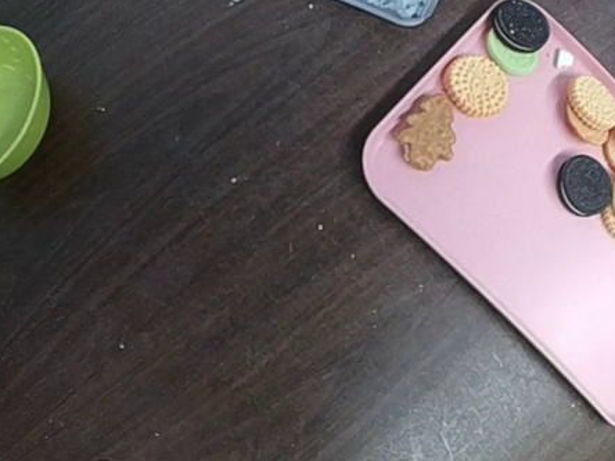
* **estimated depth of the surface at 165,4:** 315 mm
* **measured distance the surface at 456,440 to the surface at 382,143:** 208 mm
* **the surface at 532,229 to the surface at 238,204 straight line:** 203 mm
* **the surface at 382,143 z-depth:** 304 mm
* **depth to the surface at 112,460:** 268 mm
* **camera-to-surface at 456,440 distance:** 283 mm
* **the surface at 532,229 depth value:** 304 mm
